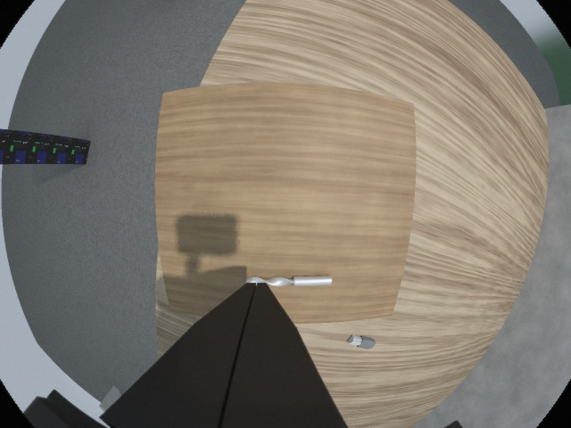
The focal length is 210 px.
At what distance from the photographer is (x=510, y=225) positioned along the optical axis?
22.3 centimetres

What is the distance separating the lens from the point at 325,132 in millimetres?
200

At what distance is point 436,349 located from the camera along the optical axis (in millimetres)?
257

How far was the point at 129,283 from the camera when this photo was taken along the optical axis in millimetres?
1027

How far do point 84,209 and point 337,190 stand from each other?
164.3 centimetres

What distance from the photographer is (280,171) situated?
206 millimetres

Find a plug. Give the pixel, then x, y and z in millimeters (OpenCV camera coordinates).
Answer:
[362,341], at (106, 175, 230)

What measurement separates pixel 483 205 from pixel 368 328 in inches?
10.32

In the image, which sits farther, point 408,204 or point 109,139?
point 109,139

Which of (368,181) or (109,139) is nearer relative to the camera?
(368,181)

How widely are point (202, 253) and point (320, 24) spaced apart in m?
0.318

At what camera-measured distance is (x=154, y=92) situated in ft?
2.810

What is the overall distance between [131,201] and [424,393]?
1498mm

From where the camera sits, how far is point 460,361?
275 mm

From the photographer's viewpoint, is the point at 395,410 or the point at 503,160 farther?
the point at 395,410

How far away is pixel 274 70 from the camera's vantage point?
189 mm

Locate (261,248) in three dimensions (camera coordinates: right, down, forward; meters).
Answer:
(-0.025, 0.037, 0.218)

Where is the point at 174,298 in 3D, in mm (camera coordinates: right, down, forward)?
(-146, 111, 227)
